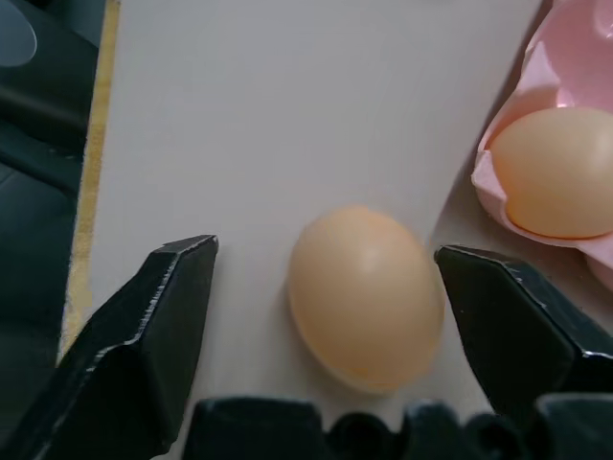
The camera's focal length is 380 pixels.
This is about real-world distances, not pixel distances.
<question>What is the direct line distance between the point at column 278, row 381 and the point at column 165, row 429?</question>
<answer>About 4.0 centimetres</answer>
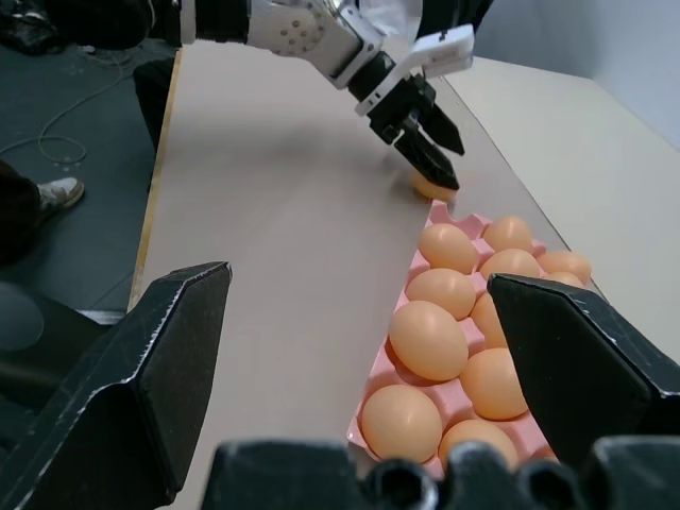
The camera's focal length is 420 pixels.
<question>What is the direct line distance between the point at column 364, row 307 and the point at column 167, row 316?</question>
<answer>About 24.2 centimetres</answer>
